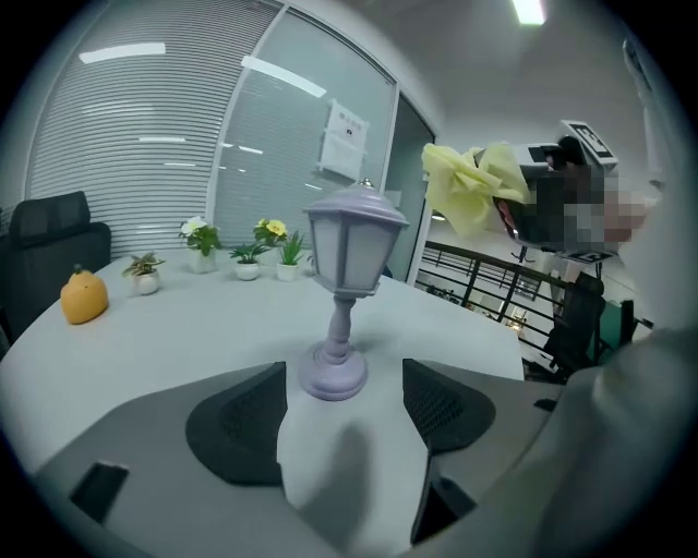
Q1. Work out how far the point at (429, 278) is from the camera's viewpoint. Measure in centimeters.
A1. It's about 281.9 centimeters away.

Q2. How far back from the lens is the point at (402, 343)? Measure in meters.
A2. Close to 0.245 meters.

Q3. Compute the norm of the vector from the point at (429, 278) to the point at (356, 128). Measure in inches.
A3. Roughly 102.2 inches.

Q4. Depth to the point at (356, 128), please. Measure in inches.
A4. 35.7 inches, roughly.

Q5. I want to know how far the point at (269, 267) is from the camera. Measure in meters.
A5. Its depth is about 0.510 meters.

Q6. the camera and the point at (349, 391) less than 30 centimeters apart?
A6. yes

